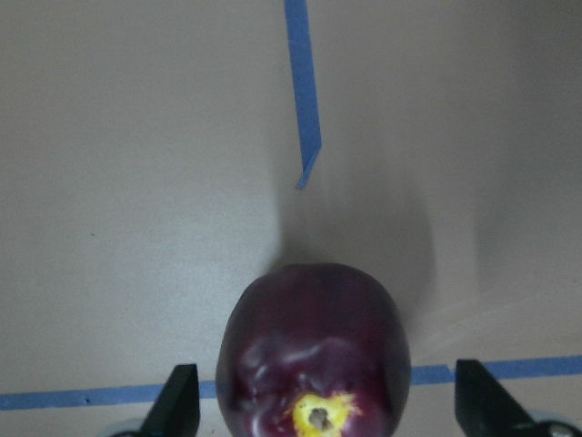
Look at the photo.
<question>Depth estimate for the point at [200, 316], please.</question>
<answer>219 millimetres</answer>
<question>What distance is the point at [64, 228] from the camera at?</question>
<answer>219 millimetres</answer>
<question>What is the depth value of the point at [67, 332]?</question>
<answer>228 millimetres</answer>
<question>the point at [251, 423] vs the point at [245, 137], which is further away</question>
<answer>The point at [245, 137]</answer>
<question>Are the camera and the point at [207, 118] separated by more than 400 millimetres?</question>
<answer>No</answer>
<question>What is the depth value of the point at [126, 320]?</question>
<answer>223 millimetres</answer>
